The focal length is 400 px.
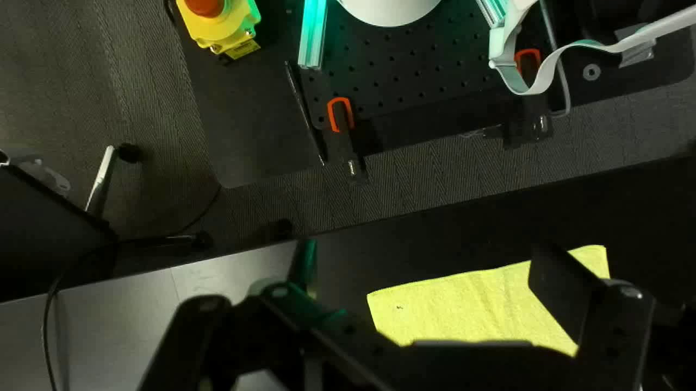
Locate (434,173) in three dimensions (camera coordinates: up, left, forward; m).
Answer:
(0.084, -0.292, 1.375)

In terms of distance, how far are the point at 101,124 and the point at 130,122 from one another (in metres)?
0.12

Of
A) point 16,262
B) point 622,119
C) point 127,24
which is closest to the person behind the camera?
point 16,262

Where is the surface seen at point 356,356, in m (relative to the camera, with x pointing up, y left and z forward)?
(-0.033, -0.001, 0.083)

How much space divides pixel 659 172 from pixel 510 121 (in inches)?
10.67

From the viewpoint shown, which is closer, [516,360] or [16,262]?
[516,360]

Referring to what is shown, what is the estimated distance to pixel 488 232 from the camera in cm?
60.9

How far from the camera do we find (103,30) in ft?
4.84

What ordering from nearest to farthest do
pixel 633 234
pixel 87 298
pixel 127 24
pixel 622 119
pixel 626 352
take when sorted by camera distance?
pixel 626 352, pixel 633 234, pixel 87 298, pixel 622 119, pixel 127 24

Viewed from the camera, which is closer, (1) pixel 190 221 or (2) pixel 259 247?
(2) pixel 259 247

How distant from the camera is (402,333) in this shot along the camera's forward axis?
636mm

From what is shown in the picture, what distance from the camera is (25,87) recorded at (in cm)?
153.3

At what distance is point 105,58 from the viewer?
1486 mm

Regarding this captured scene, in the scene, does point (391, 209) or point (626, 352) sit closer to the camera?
point (626, 352)

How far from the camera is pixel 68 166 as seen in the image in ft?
5.06

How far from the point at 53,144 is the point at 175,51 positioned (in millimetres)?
614

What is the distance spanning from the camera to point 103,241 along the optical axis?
1010 mm

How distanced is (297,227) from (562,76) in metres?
1.11

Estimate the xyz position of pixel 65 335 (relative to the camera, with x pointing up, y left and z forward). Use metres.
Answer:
(-0.245, 0.504, 0.707)

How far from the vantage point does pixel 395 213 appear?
4.611ft

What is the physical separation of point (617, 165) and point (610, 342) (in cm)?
147.5

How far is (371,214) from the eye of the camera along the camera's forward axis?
1.42 m

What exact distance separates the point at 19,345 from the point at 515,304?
86.1cm
